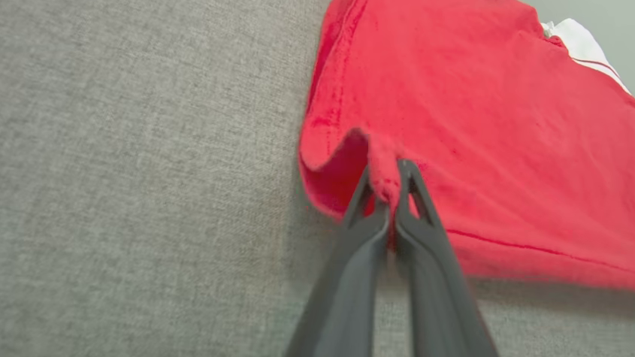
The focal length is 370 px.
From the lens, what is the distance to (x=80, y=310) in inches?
4.57

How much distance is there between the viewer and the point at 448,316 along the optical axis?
0.204 feet

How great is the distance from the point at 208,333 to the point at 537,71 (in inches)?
12.19

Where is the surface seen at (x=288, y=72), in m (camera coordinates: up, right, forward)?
(0.051, -0.013, 0.176)

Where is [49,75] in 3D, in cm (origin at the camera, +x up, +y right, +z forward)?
(3.5, -9.1, 13.6)

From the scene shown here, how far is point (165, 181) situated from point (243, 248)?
0.115 feet

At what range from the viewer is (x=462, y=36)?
0.854ft

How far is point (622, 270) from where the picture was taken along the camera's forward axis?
0.646 ft

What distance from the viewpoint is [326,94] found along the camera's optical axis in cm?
17.3

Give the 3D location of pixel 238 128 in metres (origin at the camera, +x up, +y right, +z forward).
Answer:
(0.020, -0.031, 0.154)

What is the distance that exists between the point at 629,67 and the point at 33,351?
1.11 m

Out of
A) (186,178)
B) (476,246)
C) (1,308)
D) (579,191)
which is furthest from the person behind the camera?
(579,191)

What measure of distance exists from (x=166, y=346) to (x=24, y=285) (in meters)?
0.04

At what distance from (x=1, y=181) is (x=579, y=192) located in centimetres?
29.7

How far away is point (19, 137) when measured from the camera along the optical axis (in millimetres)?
126

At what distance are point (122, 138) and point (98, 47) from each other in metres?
0.04

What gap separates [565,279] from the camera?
0.19 m

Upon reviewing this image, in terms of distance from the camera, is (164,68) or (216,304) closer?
(216,304)

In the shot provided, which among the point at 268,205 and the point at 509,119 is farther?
the point at 509,119

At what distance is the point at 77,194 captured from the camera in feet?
0.41

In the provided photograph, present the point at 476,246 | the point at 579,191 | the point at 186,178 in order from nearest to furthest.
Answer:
the point at 186,178 < the point at 476,246 < the point at 579,191

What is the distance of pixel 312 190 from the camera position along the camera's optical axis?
0.14m
